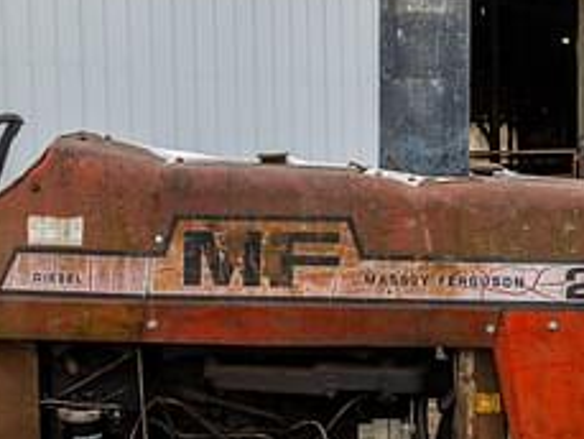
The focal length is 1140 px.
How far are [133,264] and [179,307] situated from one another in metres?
0.11

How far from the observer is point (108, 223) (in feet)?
6.76

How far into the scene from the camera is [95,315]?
2.07 metres

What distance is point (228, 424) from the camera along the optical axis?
223 centimetres

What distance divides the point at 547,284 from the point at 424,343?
0.81ft

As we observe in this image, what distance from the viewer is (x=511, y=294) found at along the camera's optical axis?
202 centimetres

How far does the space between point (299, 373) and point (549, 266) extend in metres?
0.50

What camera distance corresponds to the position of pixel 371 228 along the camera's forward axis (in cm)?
204

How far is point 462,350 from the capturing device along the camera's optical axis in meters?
2.07

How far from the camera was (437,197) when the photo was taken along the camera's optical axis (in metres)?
2.04

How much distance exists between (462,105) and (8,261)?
158 centimetres

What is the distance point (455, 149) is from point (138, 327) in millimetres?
1393

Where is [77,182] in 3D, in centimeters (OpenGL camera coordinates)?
(-38, 6, -206)

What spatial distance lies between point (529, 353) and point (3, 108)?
188 inches

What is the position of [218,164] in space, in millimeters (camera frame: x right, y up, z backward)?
(-134, 100, -2120)

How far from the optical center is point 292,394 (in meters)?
2.17

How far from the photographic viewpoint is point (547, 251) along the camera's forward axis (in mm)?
2024

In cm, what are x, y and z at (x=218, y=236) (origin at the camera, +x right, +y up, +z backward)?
(-13, -3, -206)
